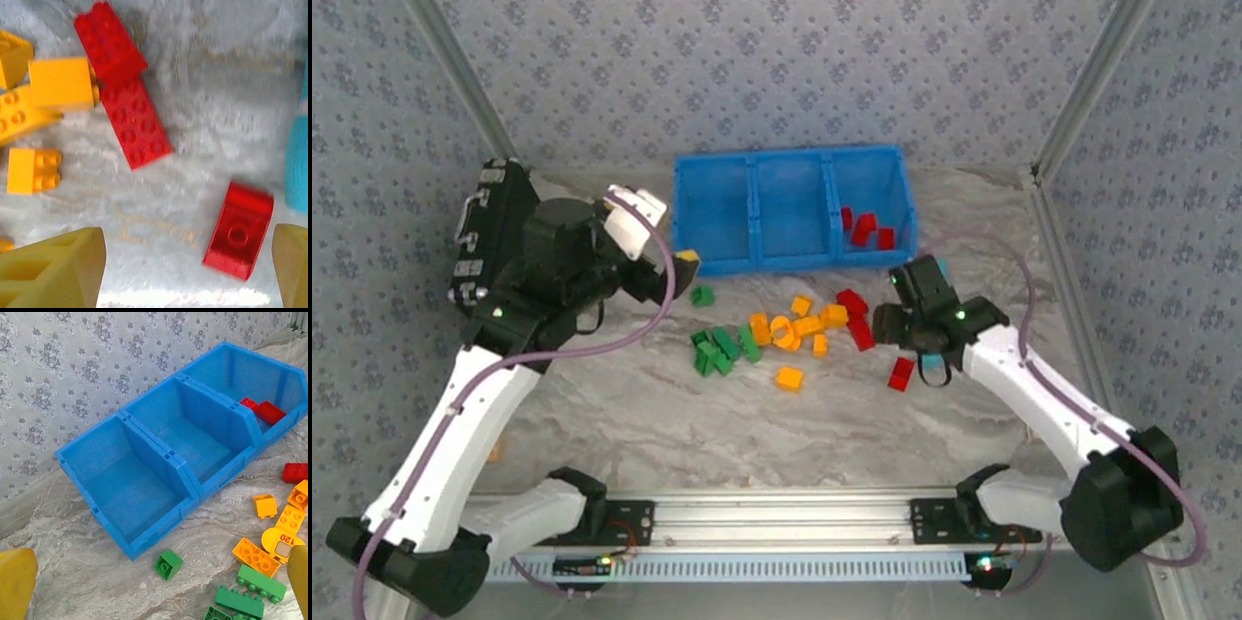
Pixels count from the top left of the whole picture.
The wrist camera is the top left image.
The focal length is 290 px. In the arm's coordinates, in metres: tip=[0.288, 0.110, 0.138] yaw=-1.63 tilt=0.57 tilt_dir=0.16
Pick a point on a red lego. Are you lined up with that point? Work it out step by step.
Red lego: pixel (238, 231)
Where the gripper would land: (211, 197)
Offset right in the image: about 0.018 m
Offset up in the image: about -0.020 m
Image right, in the arm's axes = (cos(yaw), sin(yaw)) = (cos(-1.63), sin(-1.63)) = (-0.059, -0.998)
Image up, in the arm's axes = (-sin(yaw), cos(yaw)) = (0.998, -0.059)
Move = offset right * image right + offset up * image up = 0.018 * (-0.059, -0.998) + (-0.020) * (0.998, -0.059) = (-0.021, -0.017) m
Target = tip + move = (0.288, 0.110) + (-0.021, -0.017) = (0.267, 0.093) m
Distance to move = sqrt((-0.021)^2 + (-0.017)^2) = 0.027 m
Lined up (within 0.02 m)? 0.027 >= 0.02, so no
